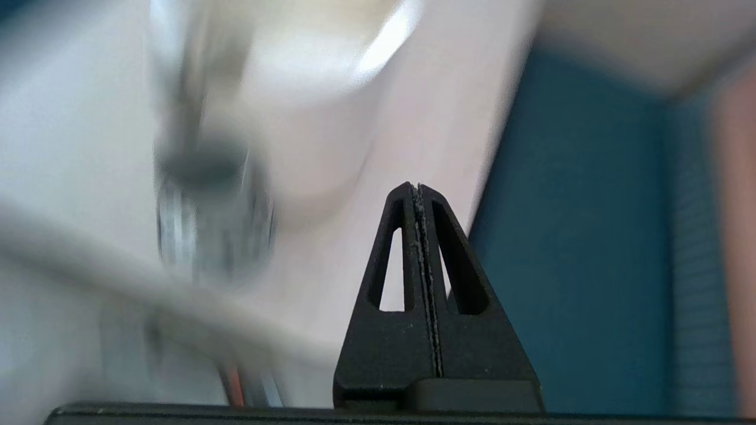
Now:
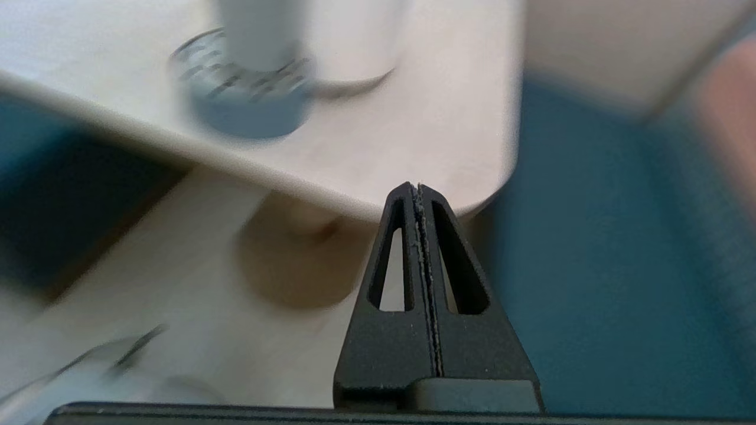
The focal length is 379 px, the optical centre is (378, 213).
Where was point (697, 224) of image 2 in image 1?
[675, 241]
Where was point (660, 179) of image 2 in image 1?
[654, 188]
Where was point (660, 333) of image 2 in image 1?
[601, 357]
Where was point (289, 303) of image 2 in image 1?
hidden
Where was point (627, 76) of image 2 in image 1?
[656, 52]
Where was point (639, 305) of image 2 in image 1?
[590, 331]
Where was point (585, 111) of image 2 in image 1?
[598, 99]
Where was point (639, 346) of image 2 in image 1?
[578, 370]
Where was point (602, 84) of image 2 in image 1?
[628, 57]
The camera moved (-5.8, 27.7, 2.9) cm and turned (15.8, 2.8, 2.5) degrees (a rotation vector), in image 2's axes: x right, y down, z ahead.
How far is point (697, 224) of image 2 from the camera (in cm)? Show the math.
In image 1: (675, 241)
Lens distortion: small
With the camera's turn undone = (675, 241) rotated by (-15.8, -2.8, -2.5) degrees = (664, 335)
Shift in y = 335 - 224 = 111 px
Pixels from centre = 335 - 213 = 122 px
Depth = (focal length * move down - pixels from centre * move ahead) / shift = (379 * 27.7 - 122 * 2.9) / 111 = (10498.3 - 353.8) / 111 = 10144.5 / 111 = 91.4 cm
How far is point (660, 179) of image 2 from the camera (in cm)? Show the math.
In image 1: (654, 188)
Lens distortion: small
With the camera's turn undone = (654, 188) rotated by (-15.8, -2.8, -2.5) degrees = (631, 281)
Shift in y = 281 - 179 = 102 px
Pixels from centre = 281 - 213 = 68 px
Depth = (focal length * move down - pixels from centre * move ahead) / shift = (379 * 27.7 - 68 * 2.9) / 102 = (10498.3 - 197.2) / 102 = 10301.1 / 102 = 101.0 cm
